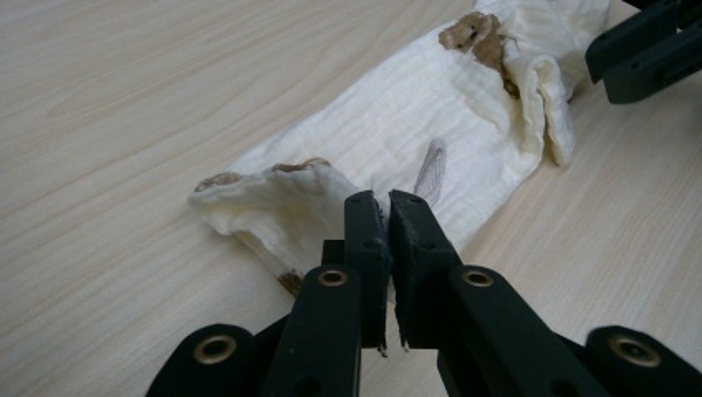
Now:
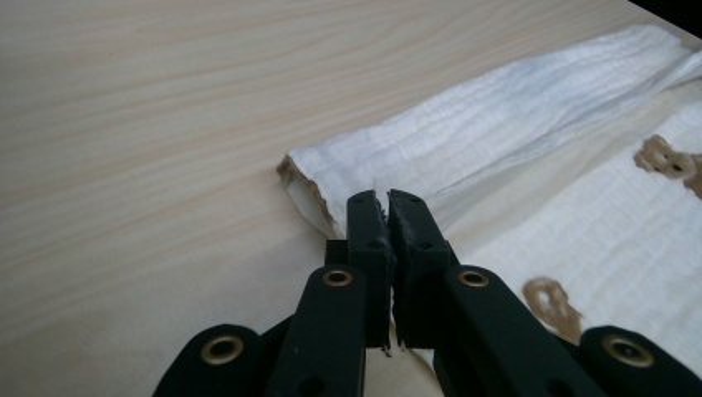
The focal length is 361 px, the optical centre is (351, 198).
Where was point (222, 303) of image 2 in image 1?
out of view
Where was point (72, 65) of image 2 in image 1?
out of view
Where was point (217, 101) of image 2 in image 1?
[151, 188]
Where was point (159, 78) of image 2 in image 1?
[84, 173]
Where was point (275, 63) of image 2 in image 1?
[204, 126]
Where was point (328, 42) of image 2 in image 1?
[256, 86]
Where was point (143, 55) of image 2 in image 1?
[60, 147]
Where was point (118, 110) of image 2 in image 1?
[47, 222]
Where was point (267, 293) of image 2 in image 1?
out of view
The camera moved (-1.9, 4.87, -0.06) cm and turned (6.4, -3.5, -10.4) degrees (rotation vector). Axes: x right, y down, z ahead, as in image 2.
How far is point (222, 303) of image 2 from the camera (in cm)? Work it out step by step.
Match in image 1: out of view, so can't triangulate
Depth ≈ 12.6 cm
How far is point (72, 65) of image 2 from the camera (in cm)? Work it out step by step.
Match in image 1: out of view, so can't triangulate
Depth ≈ 18.8 cm
